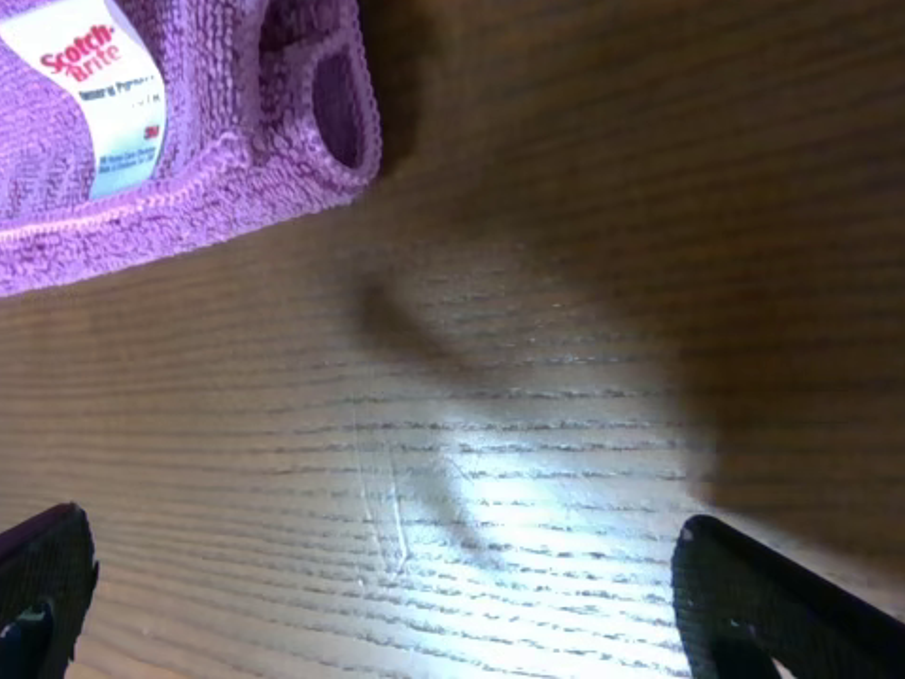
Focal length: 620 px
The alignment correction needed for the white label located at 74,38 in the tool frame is 5 cm to the left and 7 cm up.
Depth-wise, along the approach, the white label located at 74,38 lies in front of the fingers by 5 cm.
